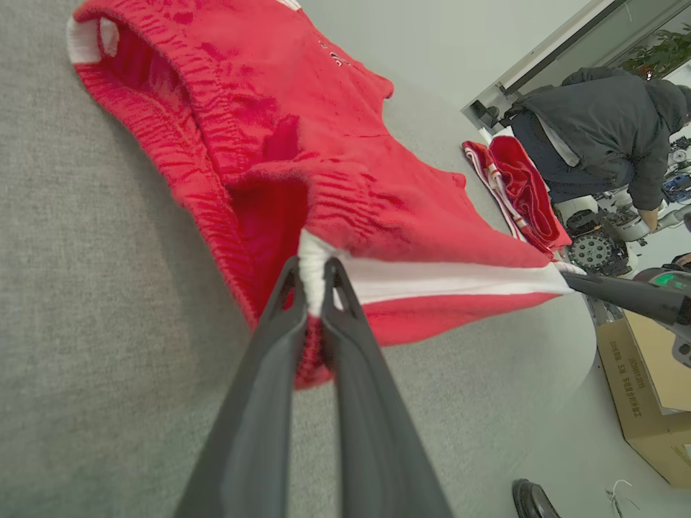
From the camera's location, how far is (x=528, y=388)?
0.321 metres

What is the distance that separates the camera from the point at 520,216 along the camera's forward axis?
449 mm

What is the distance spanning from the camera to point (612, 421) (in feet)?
4.472

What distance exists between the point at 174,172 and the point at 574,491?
4.132ft

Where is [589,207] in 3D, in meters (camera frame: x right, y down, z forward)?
(1.469, -0.315, 2.264)

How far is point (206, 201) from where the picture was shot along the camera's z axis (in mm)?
132

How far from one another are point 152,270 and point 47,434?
0.060 meters

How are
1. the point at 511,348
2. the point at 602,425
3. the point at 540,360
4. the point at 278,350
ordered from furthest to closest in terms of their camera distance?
the point at 602,425 > the point at 540,360 > the point at 511,348 > the point at 278,350

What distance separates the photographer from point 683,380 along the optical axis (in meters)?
1.298

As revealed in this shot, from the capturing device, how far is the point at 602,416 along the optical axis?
1333mm

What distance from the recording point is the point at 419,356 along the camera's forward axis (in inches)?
8.69

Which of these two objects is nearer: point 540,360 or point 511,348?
point 511,348

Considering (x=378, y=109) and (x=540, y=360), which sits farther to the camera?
(x=540, y=360)

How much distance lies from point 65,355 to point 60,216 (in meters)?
0.049

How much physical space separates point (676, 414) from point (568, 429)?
0.493 m

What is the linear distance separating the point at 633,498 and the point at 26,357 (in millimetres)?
1634

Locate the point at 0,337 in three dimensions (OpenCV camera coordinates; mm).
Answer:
(-100, 23, 88)

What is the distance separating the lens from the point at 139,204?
13.2 cm

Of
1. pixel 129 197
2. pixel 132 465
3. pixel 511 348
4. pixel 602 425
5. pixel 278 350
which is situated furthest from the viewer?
pixel 602 425

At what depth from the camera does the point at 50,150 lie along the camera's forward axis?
0.116 metres

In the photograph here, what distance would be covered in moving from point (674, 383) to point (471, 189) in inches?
55.67

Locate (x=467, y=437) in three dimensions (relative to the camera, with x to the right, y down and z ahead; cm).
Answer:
(7.6, 11.3, 23.3)

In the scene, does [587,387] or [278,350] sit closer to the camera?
[278,350]
